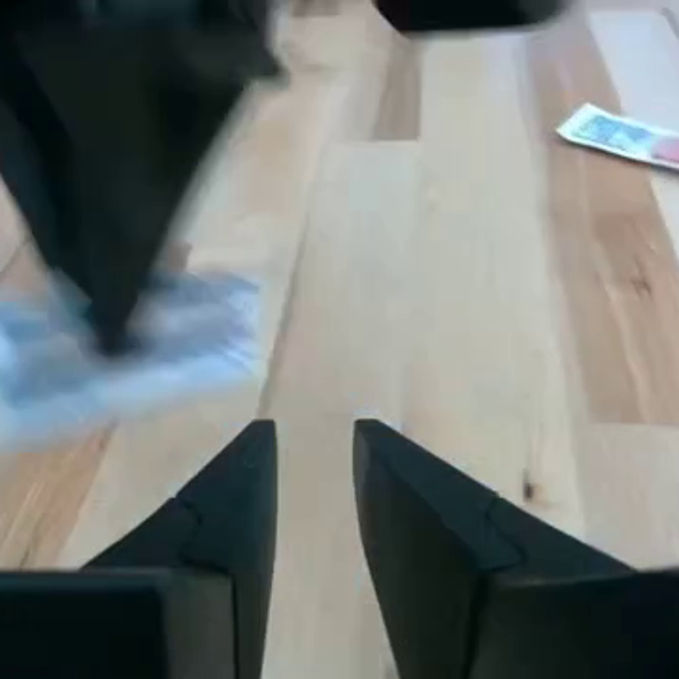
Move the end effector until it points at the small white packet located at (x=642, y=142) — how far in each direction, sideways and vertical? A rough figure will do. right 156 millimeters / up 49 millimeters
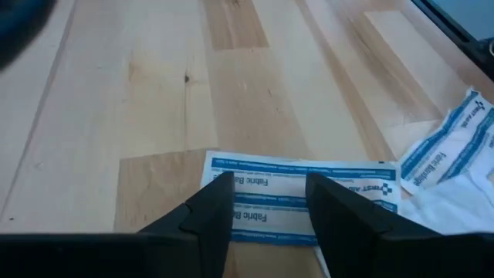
Move the end effector until it points at the blue-printed packet located at (x=272, y=220) — how far in each direction, sideways and vertical? A rough figure will do. right 0 millimeters / down 14 millimeters
